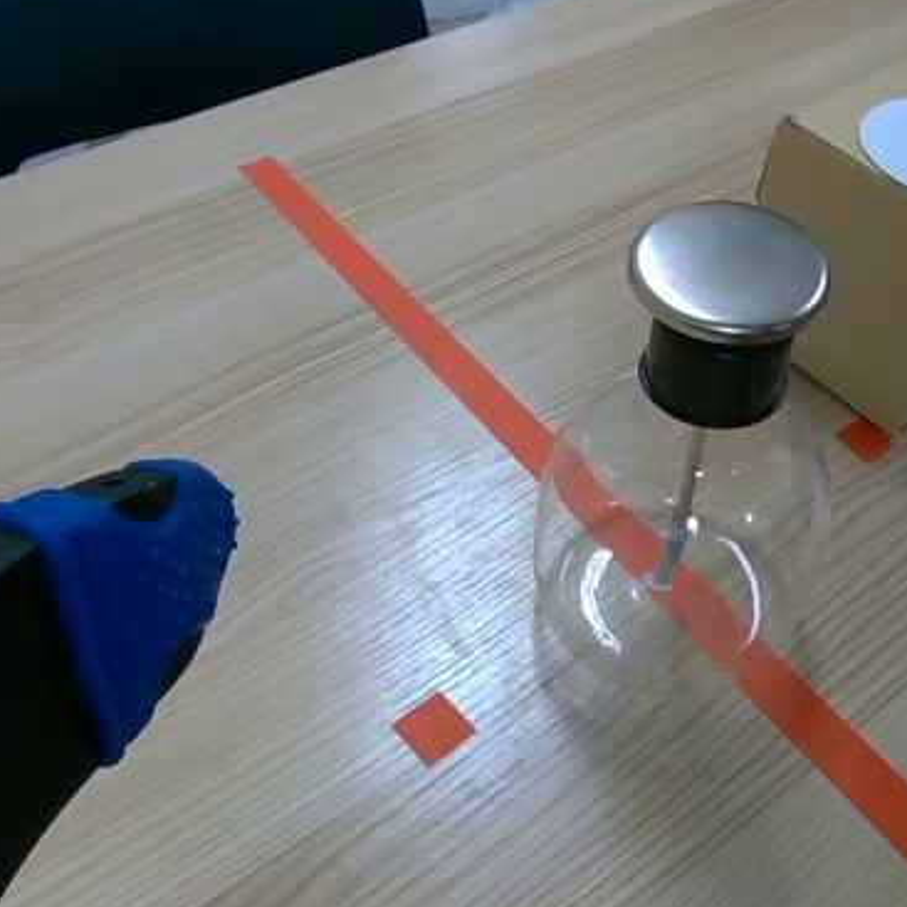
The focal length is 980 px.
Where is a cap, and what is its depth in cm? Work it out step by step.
Pixel: (722, 270)
Opposite edges: (628, 274), (826, 274)
Size in pixels = 826 - 628 = 198 px
True size ≈ 4.8 cm
Depth = focal length × true size / size in pixels = 980 × 4.8 / 198 = 23.8 cm
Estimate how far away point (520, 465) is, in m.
0.388
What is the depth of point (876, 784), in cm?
31.0
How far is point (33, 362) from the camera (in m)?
0.413
